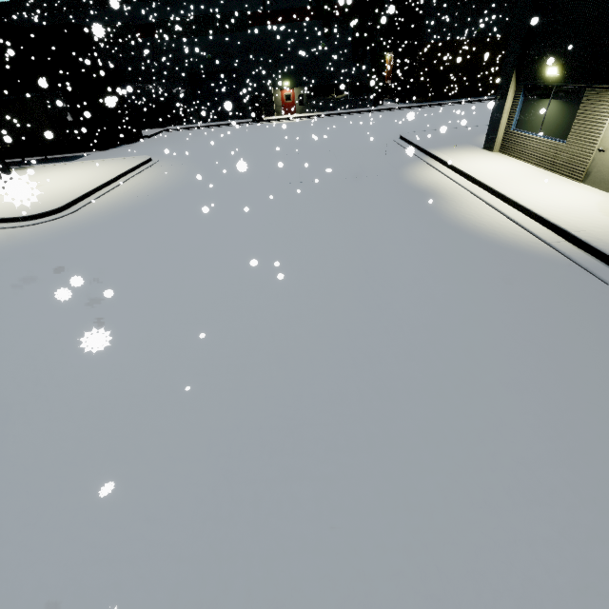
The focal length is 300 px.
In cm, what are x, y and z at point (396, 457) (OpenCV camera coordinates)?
(103, 172, 343)

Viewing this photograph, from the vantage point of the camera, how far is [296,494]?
10.5 feet

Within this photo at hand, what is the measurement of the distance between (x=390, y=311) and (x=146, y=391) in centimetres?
418

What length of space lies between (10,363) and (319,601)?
19.7 ft

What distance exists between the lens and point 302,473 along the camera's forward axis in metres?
3.38

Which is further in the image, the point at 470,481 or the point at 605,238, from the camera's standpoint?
the point at 605,238

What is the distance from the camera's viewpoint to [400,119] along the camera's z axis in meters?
25.7

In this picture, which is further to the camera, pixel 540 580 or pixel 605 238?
pixel 605 238

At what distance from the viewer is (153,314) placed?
6.02 metres

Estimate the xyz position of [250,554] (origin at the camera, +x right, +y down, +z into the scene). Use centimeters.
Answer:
(-50, 233, 284)

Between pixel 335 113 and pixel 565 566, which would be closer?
pixel 565 566

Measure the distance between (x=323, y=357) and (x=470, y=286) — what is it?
133 inches

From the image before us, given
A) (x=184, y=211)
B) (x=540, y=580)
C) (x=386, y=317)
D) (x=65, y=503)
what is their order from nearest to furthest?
(x=540, y=580) < (x=65, y=503) < (x=386, y=317) < (x=184, y=211)

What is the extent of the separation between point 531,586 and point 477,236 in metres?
6.91

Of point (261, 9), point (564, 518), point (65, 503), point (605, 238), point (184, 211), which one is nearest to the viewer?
point (564, 518)

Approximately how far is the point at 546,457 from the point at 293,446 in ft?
9.15

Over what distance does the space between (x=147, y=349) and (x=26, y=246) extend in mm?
7718

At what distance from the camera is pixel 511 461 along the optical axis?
10.9 ft

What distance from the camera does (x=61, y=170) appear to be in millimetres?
17781

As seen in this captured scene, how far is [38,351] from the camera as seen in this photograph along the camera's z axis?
17.7 feet

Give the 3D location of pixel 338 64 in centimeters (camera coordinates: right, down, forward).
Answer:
(344, -2445, 3098)

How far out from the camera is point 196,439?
3803 mm

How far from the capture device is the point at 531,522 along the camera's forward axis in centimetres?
286
